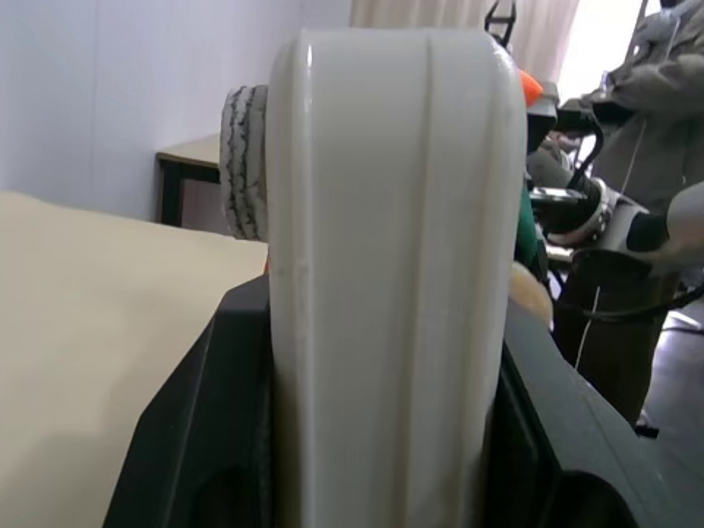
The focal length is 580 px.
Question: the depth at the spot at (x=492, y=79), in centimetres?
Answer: About 6.3 cm from the camera.

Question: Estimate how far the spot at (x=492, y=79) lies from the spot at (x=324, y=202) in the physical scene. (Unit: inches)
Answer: Around 0.9 in, point to point.

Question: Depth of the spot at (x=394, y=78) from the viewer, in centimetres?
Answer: About 6.2 cm from the camera.

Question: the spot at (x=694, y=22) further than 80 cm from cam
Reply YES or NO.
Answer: YES

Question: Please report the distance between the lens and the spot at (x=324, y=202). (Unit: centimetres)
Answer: Roughly 6.1 cm.

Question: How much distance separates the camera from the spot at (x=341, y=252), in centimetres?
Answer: 6.1 cm.

